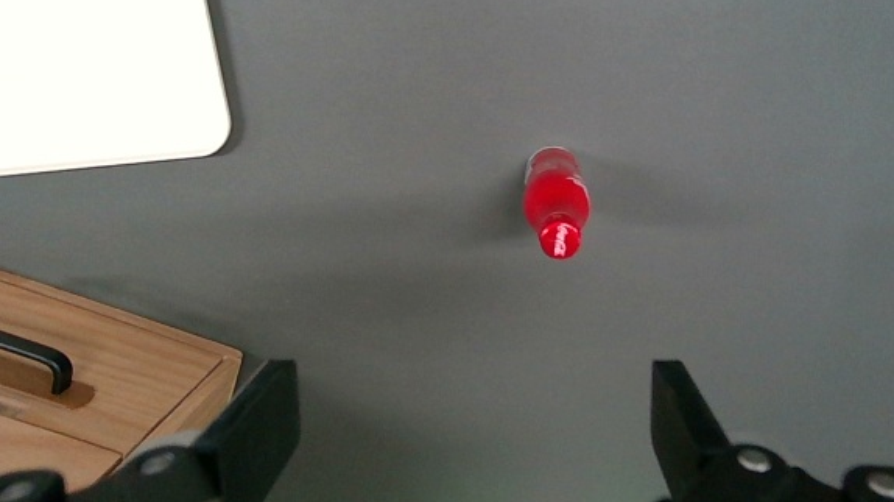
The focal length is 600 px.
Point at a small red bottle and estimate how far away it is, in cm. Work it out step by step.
Location: (555, 203)
Opposite edges: (524, 203), (589, 203)
Size in the image = 589 − 524 = 65 px
Actual size ≈ 5.0 cm
Depth = focal length × actual size ÷ size in the image = 600 × 5.0 ÷ 65 = 46.2 cm
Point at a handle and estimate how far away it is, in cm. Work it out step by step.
Location: (59, 367)
Opposite edges: (10, 334), (70, 383)
Size in the image = √((70 − 10)² + (383 − 334)²) = 77 px
Actual size ≈ 6.6 cm
Depth = focal length × actual size ÷ size in the image = 600 × 6.6 ÷ 77 = 51.4 cm
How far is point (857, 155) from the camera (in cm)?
56.9
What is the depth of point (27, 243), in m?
0.618
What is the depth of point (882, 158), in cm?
56.8
